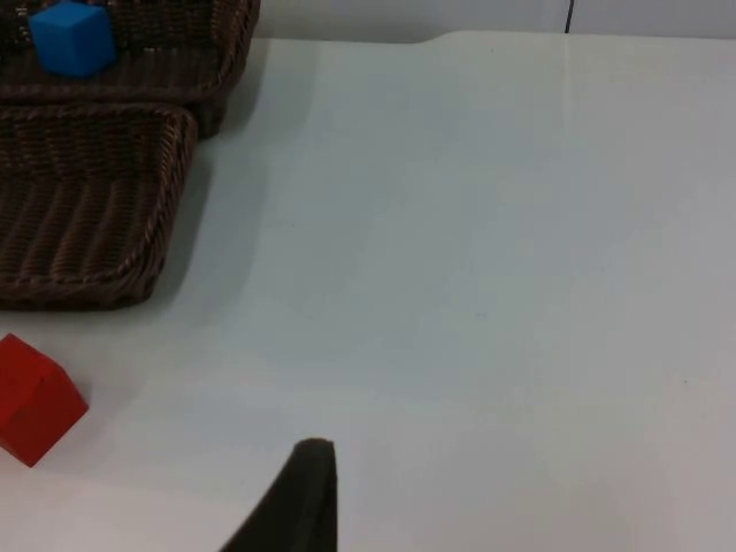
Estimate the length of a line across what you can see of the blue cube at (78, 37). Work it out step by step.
Physical size ≈ 7.1 cm
Edge pixels: (37, 50), (111, 28)
Apparent size = sqrt((111 - 37)^2 + (50 - 28)^2) = 77 px
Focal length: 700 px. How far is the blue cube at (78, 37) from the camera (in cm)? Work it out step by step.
Distance from the camera = focal length * physical size / apparent size = 700 * 7.1 / 77 = 64.5 cm
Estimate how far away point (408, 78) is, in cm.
68.2
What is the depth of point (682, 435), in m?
0.42
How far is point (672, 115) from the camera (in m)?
0.63
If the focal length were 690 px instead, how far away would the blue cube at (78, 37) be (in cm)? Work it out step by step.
Distance from the camera = focal length * physical size / apparent size = 690 * 7.1 / 77 = 63.6 cm
